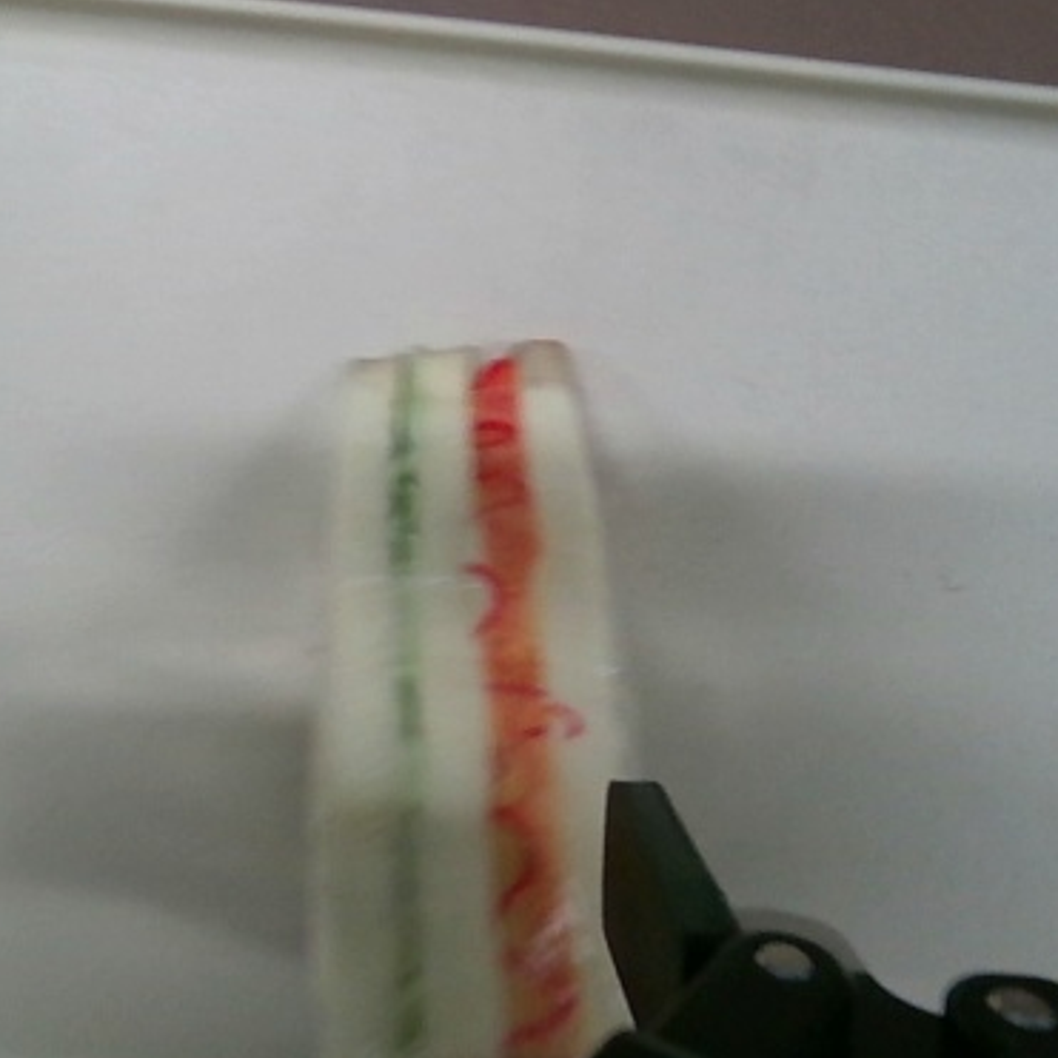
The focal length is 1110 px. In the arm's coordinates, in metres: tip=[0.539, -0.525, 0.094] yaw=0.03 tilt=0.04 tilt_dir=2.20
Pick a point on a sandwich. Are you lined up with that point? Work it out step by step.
Sandwich: at (466, 742)
Where the gripper would land: (305, 722)
Gap right in the image: about 0.027 m
Gap up in the image: about 0.001 m
Image right, in the arm's axes = (cos(yaw), sin(yaw)) = (cos(0.03), sin(0.03)) = (1.000, 0.030)
Image up, in the arm's axes = (-sin(yaw), cos(yaw)) = (-0.030, 1.000)
Move = gap right * image right + gap up * image up = 0.027 * (1.000, 0.030) + 0.001 * (-0.030, 1.000) = (0.027, 0.002) m
Goal = tip + move = (0.539, -0.525) + (0.027, 0.002) = (0.566, -0.523) m
Distance to move = sqrt(0.027^2 + 0.002^2) = 0.027 m
Lined up (within 0.02 m)? 0.027 >= 0.02, so no
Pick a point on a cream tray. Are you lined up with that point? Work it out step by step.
Cream tray: at (27, 315)
Where the gripper would land: (305, 722)
Gap right in the image: about -0.064 m
Gap up in the image: about 0.070 m
Image right, in the arm's axes = (cos(yaw), sin(yaw)) = (cos(0.03), sin(0.03)) = (1.000, 0.030)
Image up, in the arm's axes = (-sin(yaw), cos(yaw)) = (-0.030, 1.000)
Move = gap right * image right + gap up * image up = -0.064 * (1.000, 0.030) + 0.070 * (-0.030, 1.000) = (-0.066, 0.068) m
Goal = tip + move = (0.539, -0.525) + (-0.066, 0.068) = (0.473, -0.457) m
Distance to move = sqrt((-0.066)^2 + 0.068^2) = 0.095 m
Lined up (within 0.02 m)? 0.095 >= 0.02, so no
